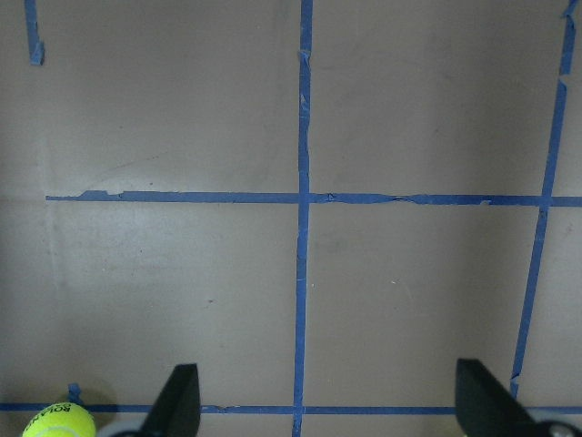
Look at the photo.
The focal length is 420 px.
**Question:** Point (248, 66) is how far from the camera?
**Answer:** 0.382 m

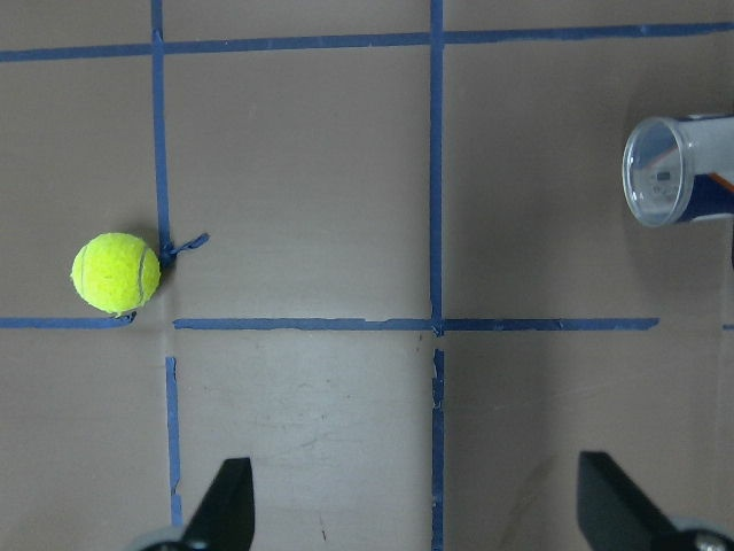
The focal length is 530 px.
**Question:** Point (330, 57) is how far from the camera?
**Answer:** 0.447 m

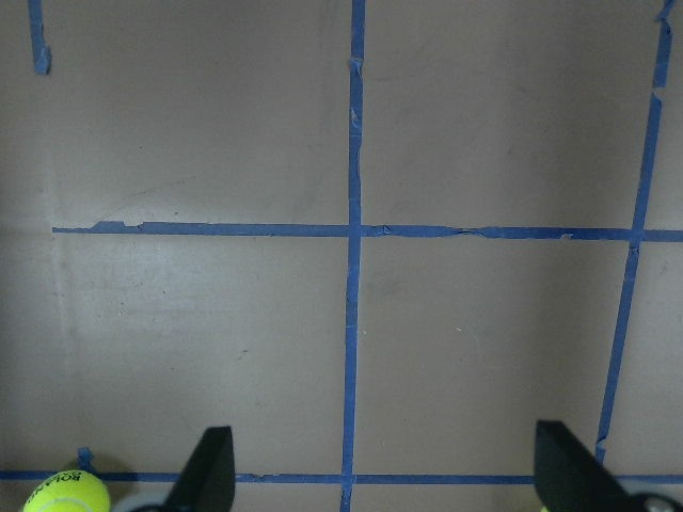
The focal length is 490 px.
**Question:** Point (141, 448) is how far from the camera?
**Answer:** 0.458 m

